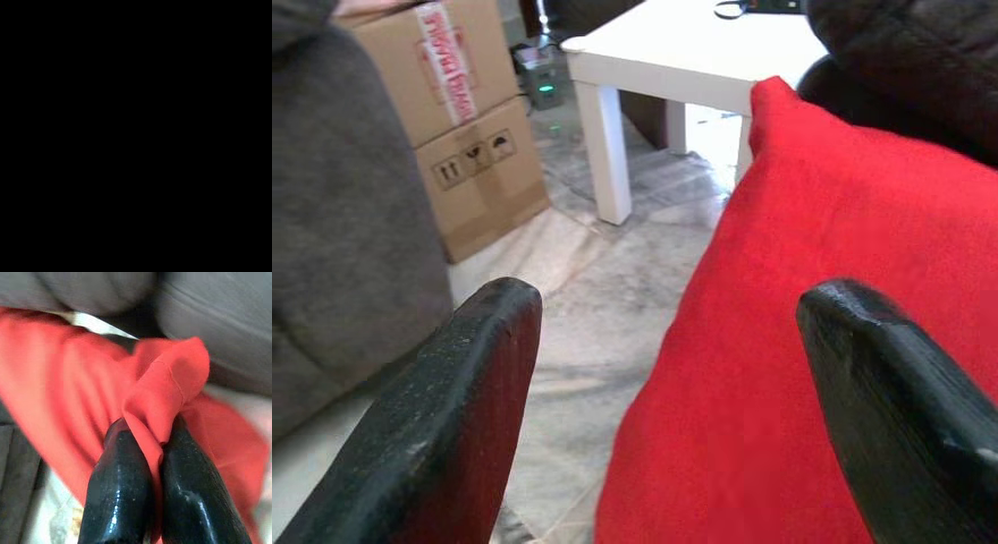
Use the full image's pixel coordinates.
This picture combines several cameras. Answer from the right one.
Question: From where this photo was taken, how far away is the pillow @ [839, 193]?
Answer: about 22.7 cm

Question: What distance separates the spot at pixel [654, 441] from the camera?
Answer: about 29.3 cm

Question: How far into the scene is the spot at pixel [480, 342], counting from the camera?
Answer: about 7.1 cm

Question: Where along the depth axis is the spot at pixel [401, 294], counting from the camera?
Answer: about 59.9 cm

Question: What's the range from the camera to the spot at pixel [619, 111]?
Answer: about 77.5 cm

